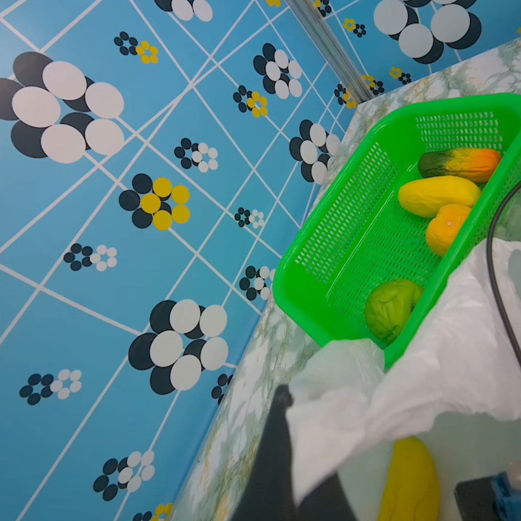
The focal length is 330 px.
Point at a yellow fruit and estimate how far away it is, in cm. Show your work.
Location: (444, 227)
Edge pixels: (431, 249), (457, 204)
Span in the image = √((457 - 431)² + (249 - 204)²) = 52 px
Physical span ≈ 6.2 cm
Distance from the camera = focal length × physical span / span in the image = 330 × 6.2 / 52 = 39.3 cm
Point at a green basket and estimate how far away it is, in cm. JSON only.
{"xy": [360, 245], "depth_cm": 57.0}
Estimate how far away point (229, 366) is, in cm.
63.4
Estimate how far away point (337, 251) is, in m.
0.563
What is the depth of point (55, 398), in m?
0.466
